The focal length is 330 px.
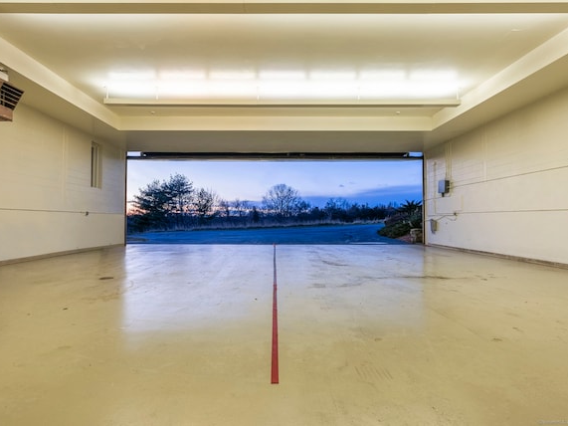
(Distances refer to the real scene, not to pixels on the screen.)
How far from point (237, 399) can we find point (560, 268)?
279 inches

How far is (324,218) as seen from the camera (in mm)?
21890

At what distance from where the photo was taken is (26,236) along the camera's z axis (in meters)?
6.88

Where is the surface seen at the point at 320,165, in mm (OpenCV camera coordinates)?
(2496, -3237, 22759)

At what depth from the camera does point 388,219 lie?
66.7 ft

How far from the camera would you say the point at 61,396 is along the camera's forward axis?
178 centimetres

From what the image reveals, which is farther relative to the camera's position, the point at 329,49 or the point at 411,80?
the point at 411,80

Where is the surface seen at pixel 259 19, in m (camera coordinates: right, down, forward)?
(-0.34, -2.62, 4.47)

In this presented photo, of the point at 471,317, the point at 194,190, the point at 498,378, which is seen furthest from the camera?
the point at 194,190

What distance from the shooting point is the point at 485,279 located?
17.4ft

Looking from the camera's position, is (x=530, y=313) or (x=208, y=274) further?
(x=208, y=274)

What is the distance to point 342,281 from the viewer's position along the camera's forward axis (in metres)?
5.06

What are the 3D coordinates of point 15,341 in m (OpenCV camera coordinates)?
(-2.10, 1.01, 2.51)

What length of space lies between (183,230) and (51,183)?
1221 cm

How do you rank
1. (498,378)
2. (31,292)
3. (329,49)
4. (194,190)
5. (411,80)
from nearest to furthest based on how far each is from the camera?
1. (498,378)
2. (31,292)
3. (329,49)
4. (411,80)
5. (194,190)

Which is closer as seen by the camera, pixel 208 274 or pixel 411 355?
pixel 411 355

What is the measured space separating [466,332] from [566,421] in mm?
1205

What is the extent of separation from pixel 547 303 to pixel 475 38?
3.83 m

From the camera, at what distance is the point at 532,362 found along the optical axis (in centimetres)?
227

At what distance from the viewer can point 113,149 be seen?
35.9 feet

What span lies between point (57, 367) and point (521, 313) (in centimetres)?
409

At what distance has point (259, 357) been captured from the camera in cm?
229

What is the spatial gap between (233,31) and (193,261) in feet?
15.6
